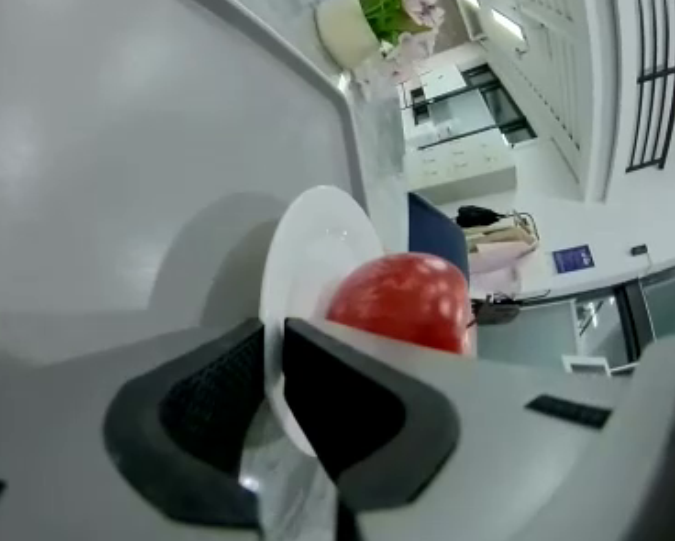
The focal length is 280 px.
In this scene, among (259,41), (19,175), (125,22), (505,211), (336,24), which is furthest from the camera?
(505,211)

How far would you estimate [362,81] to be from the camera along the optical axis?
432mm

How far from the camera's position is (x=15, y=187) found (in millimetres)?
53

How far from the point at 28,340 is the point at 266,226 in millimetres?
143

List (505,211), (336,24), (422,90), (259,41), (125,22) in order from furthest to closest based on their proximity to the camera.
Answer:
(422,90) → (505,211) → (336,24) → (259,41) → (125,22)

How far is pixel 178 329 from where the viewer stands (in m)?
0.119

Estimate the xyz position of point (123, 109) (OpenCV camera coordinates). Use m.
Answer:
(-0.097, -0.070, 0.087)

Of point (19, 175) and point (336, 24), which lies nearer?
point (19, 175)

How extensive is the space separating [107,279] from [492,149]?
4637 millimetres

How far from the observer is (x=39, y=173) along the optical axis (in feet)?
0.198

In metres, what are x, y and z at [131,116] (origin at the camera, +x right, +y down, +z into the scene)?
(-0.094, -0.067, 0.091)

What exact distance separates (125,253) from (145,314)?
0.028 m

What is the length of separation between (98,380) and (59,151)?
92 millimetres

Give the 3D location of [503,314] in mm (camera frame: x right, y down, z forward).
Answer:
(1656, 497, 2800)

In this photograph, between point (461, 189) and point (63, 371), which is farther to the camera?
point (461, 189)

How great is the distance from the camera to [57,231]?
7.0 centimetres

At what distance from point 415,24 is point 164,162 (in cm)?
41.0

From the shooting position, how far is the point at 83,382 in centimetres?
7.9

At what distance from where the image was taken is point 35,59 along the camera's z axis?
0.047m

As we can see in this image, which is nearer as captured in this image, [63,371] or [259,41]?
[63,371]

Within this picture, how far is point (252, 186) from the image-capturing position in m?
0.167

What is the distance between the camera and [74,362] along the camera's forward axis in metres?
0.076

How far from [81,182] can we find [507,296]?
3.343 metres
